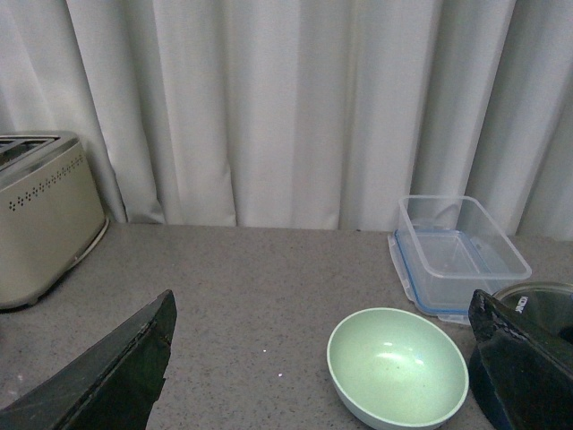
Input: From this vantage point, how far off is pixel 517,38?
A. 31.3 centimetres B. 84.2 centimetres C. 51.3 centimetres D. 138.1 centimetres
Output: C
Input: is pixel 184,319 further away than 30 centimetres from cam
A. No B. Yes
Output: B
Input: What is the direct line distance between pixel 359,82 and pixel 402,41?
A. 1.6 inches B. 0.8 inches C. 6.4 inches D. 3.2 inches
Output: D
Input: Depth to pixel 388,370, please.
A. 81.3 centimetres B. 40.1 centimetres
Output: B
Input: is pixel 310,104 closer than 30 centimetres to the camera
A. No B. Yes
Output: A
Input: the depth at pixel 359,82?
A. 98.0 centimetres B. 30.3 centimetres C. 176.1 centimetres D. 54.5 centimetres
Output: D
